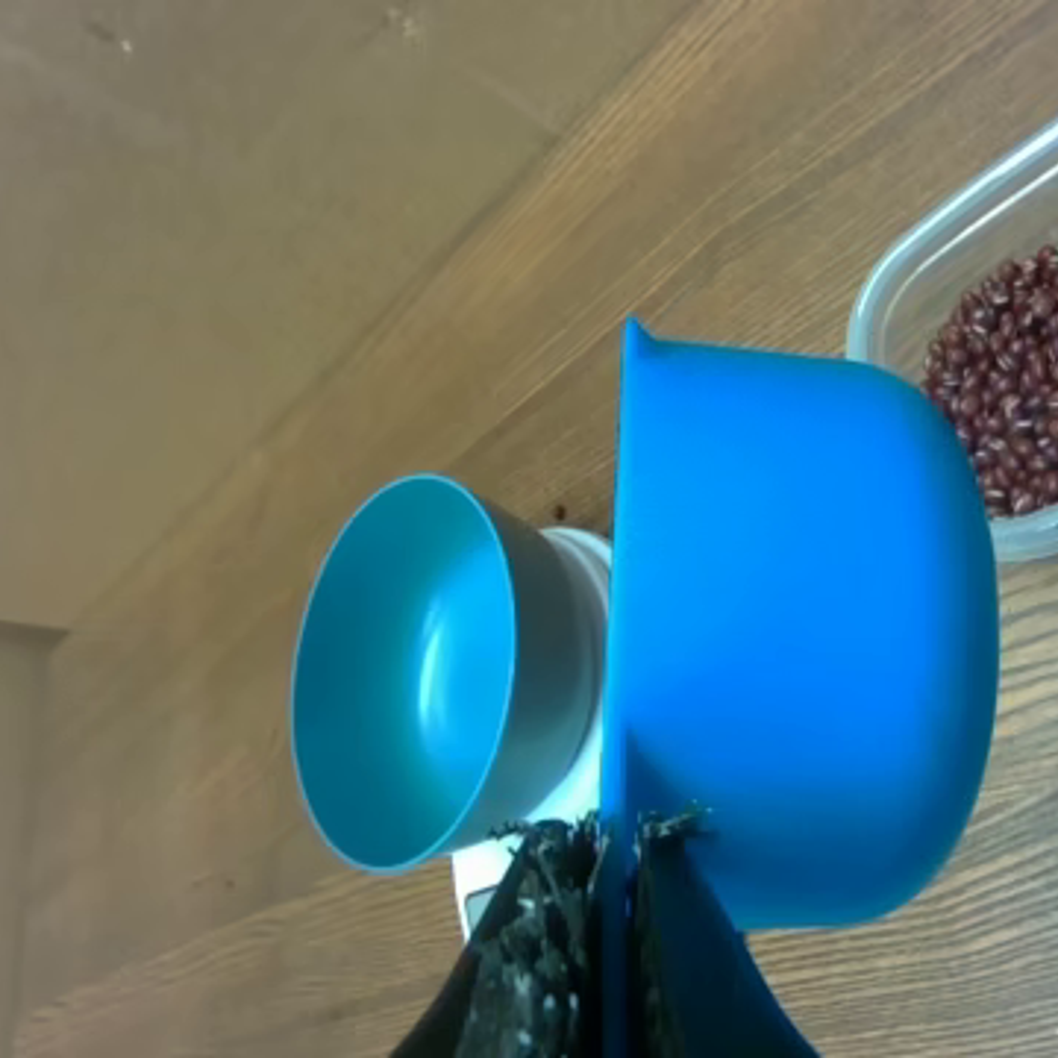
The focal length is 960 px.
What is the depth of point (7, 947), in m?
0.88
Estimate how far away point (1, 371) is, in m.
0.67
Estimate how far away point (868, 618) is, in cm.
10.2
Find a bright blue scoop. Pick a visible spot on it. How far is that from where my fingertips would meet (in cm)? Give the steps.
Where the fingertips would meet: at (628, 874), depth ≈ 9.5 cm
Bright blue scoop: at (803, 571), depth ≈ 10.3 cm
Ahead = object depth - fingertip depth = 10.3 - 9.5 = 0.8 cm
Right of the fingertips ≈ 1.9 cm
Down from the fingertips ≈ -3.0 cm
Total distance = sqrt(ahead^2 + right^2 + down^2) = sqrt(0.8^2 + 1.9^2 + (-3.0)^2) = 3.6 cm
